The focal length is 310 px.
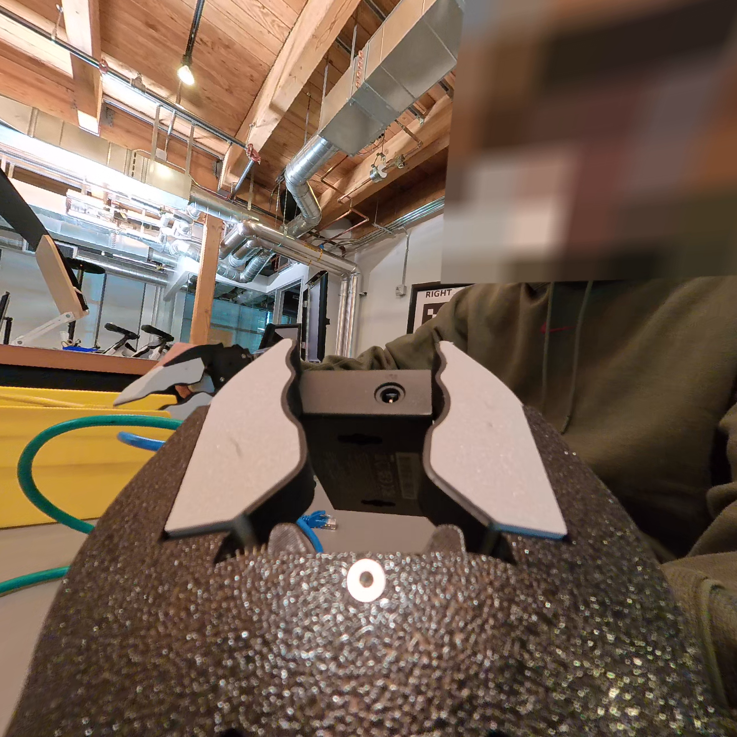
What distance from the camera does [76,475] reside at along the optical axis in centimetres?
27.5

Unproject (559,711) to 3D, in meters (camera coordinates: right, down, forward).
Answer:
(0.023, 0.042, 0.037)

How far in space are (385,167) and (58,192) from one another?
4.969 meters

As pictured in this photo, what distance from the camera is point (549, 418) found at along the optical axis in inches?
14.90

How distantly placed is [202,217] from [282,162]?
1.269 m

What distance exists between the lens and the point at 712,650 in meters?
0.145

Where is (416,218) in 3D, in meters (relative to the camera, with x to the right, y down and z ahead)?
(0.560, -1.739, 3.597)

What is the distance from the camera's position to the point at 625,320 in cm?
33.3

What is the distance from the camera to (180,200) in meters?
3.183

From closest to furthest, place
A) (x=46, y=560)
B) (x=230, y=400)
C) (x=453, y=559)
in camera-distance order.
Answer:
(x=453, y=559) → (x=230, y=400) → (x=46, y=560)

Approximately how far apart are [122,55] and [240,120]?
95.1 centimetres

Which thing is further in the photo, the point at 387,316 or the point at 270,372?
the point at 387,316

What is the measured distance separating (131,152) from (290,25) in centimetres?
181.6

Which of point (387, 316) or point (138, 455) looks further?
point (387, 316)

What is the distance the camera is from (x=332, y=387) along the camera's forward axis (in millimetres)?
118

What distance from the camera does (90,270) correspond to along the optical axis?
133.17 inches

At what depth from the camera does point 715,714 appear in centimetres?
13.9

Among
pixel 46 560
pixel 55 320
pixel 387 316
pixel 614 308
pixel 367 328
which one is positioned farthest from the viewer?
pixel 367 328

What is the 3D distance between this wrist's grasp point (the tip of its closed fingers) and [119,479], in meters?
0.298

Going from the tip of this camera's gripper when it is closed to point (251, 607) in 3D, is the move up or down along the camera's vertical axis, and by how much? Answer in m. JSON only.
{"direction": "down", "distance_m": 0.046}

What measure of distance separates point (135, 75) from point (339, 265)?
2.522 meters

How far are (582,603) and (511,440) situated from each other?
0.116ft

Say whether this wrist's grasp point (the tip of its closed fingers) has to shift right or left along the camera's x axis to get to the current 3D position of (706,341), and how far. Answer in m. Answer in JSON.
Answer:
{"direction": "right", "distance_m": 0.308}

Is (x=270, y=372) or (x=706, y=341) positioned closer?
(x=270, y=372)

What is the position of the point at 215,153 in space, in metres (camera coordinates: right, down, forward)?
(-1.773, -2.496, 3.593)

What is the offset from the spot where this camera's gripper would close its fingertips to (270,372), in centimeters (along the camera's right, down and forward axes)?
(-3.2, 1.2, -4.0)

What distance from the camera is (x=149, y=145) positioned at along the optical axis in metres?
3.398
